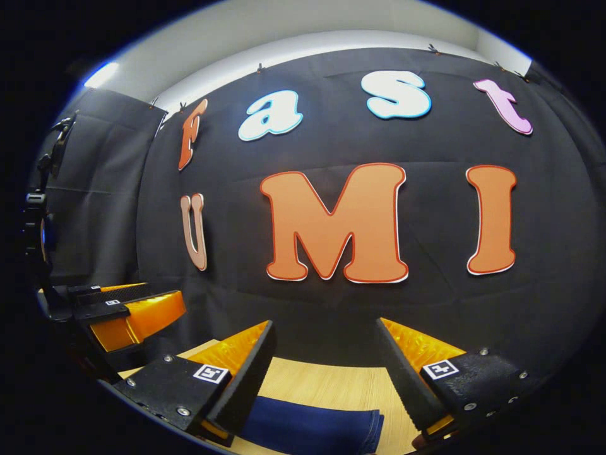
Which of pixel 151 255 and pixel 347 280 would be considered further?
pixel 151 255

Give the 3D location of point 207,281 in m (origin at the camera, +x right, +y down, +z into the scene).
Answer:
(-0.331, 0.207, 0.622)

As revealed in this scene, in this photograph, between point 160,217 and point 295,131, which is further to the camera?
point 160,217

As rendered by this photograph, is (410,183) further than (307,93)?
No

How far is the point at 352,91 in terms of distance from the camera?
1.417ft

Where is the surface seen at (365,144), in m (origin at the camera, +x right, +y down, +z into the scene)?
(0.145, -0.225, 0.427)

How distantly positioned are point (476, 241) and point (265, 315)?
2.015ft

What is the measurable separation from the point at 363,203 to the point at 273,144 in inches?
11.89

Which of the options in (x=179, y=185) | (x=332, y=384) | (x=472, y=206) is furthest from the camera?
(x=179, y=185)

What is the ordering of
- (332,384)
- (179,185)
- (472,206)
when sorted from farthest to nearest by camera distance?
1. (179,185)
2. (332,384)
3. (472,206)

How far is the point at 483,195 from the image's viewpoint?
331 mm

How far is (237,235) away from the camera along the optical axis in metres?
0.555

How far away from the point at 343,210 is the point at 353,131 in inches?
8.95

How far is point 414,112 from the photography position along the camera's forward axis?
381mm

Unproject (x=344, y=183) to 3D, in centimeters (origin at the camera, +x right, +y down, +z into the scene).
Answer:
(9.4, -11.4, 44.3)

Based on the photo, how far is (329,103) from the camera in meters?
0.454

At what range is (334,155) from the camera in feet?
1.486

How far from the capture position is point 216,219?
1.913ft

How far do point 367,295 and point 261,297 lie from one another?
29.3cm

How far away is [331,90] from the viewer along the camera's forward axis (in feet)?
1.478

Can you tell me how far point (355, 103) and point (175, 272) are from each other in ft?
2.967

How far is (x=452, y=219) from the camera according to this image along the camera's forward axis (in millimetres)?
365

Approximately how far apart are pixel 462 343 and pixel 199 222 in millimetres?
912
